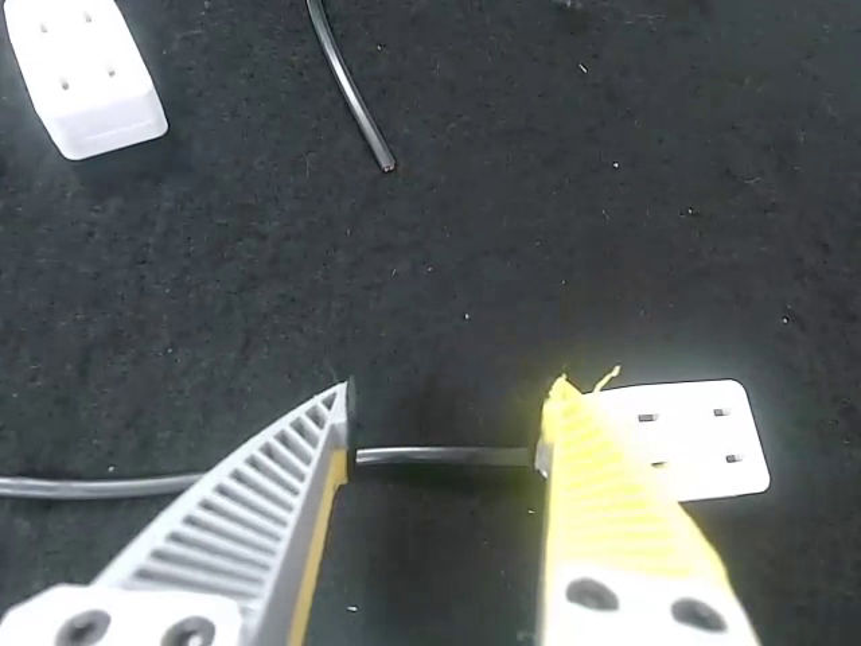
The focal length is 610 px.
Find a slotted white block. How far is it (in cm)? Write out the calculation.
Location: (97, 104)
Edges: (28, 88), (136, 49)
Apparent span = √((136 - 28)² + (88 - 49)²) = 115 px
Physical span ≈ 3.0 cm
Depth = focal length × physical span / apparent span = 610 × 3.0 / 115 = 15.9 cm
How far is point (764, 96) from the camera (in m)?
0.23
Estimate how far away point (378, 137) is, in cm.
19.5
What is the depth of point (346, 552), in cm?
15.2
